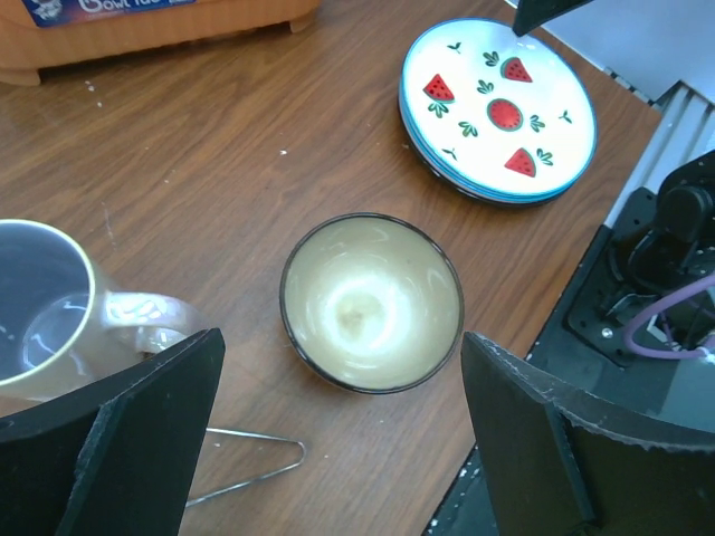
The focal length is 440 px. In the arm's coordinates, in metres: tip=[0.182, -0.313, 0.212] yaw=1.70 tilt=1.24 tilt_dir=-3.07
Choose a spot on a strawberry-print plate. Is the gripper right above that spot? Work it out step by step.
Strawberry-print plate: at (497, 108)
Spot straight below the gripper: (305, 404)
Offset right in the picture: about 0.175 m
Offset up in the picture: about 0.283 m
Picture right, in the arm's axes = (cos(yaw), sin(yaw)) = (cos(1.70), sin(1.70)) = (-0.129, 0.992)
Picture up, in the arm's axes = (-sin(yaw), cos(yaw)) = (-0.992, -0.129)
Move = offset right * picture right + offset up * picture up = 0.175 * (-0.129, 0.992) + 0.283 * (-0.992, -0.129) = (-0.303, 0.137) m
New position = tip + move = (0.182, -0.313) + (-0.303, 0.137) = (-0.121, -0.176) m
Distance to move = sqrt((-0.303)^2 + 0.137^2) = 0.333 m
Lined up (within 0.02 m)? 0.333 >= 0.02, so no
